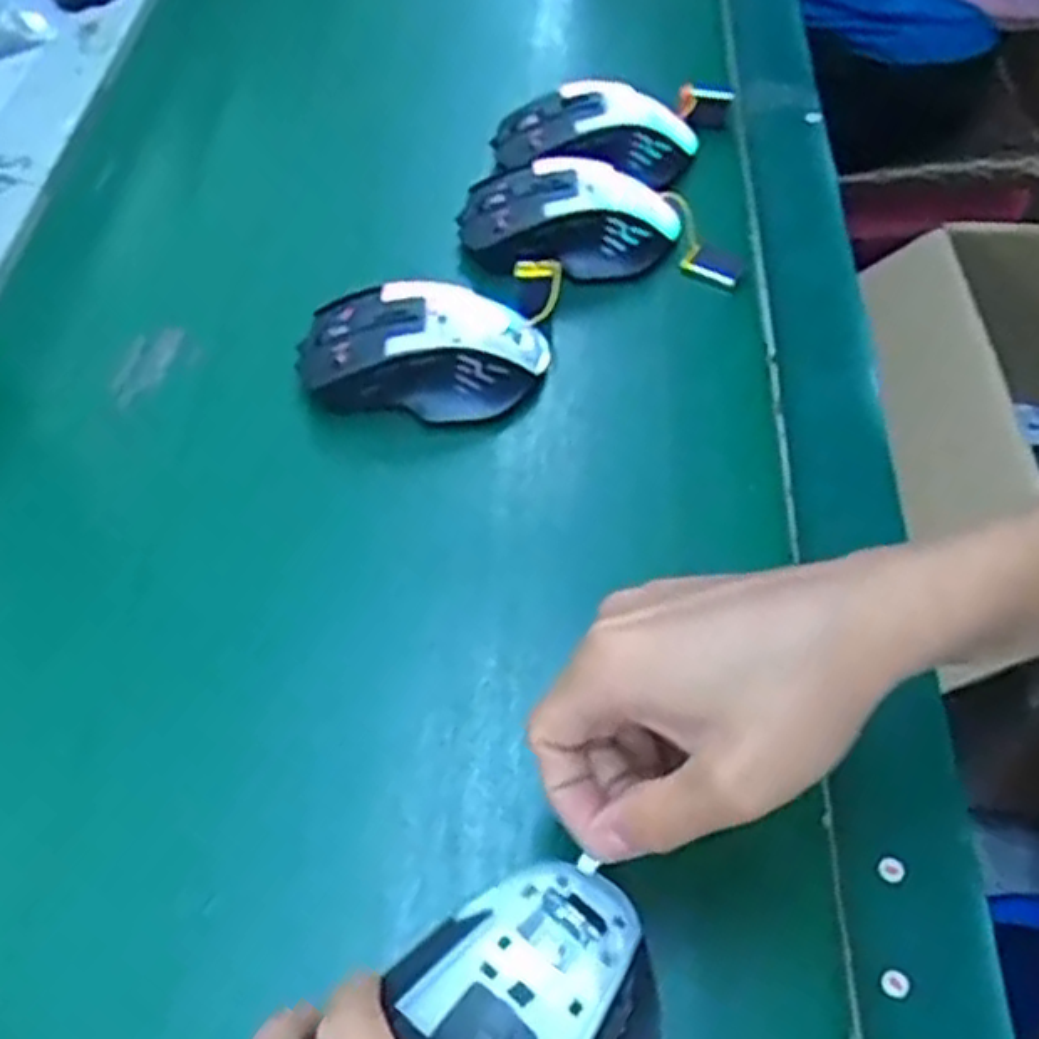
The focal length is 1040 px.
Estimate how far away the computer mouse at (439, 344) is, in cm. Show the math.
Endpoints: (305, 332), (551, 365)
Real size ≈ 11.9 cm
Size in pixels = sqrt((551 - 305)^2 + (365 - 332)^2) = 248 px
Depth = focal length * real size / size in pixels = 1040 * 11.9 / 248 = 49.9 cm
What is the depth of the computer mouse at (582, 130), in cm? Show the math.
Endpoints: (498, 125), (698, 150)
Real size ≈ 11.7 cm
Size in pixels = sqrt((698 - 498)^2 + (150 - 125)^2) = 202 px
Depth = focal length * real size / size in pixels = 1040 * 11.7 / 202 = 60.2 cm
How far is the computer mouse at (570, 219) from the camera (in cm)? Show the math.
Endpoints: (459, 212), (681, 232)
Real size ≈ 12.0 cm
Size in pixels = sqrt((681 - 459)^2 + (232 - 212)^2) = 223 px
Depth = focal length * real size / size in pixels = 1040 * 12.0 / 223 = 56.0 cm
